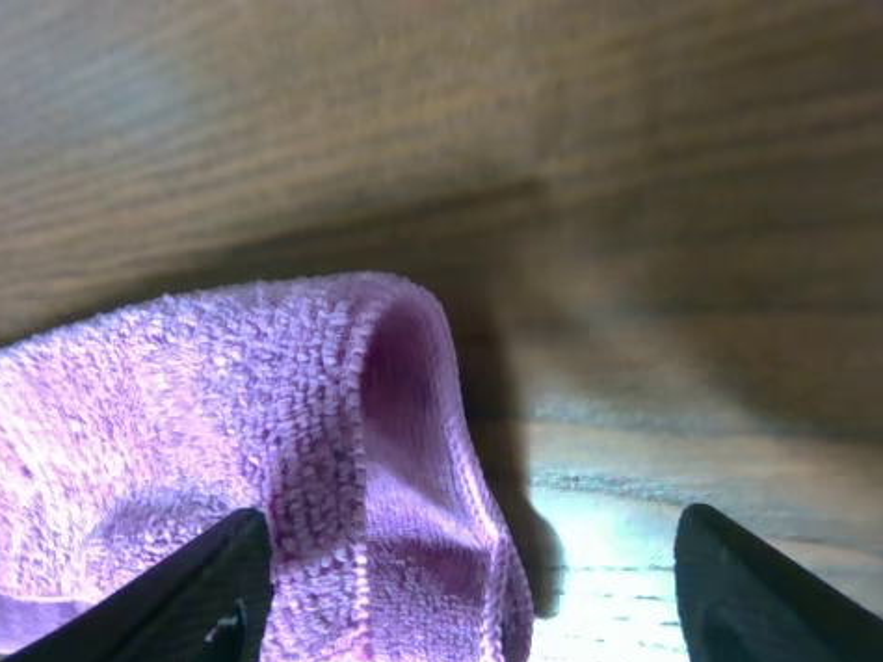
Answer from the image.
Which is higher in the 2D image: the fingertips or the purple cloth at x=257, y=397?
the purple cloth at x=257, y=397

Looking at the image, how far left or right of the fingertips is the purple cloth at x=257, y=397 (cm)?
left by 4.6

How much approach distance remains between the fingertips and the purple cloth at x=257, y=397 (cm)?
4.2

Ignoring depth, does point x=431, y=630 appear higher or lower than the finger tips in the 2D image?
lower

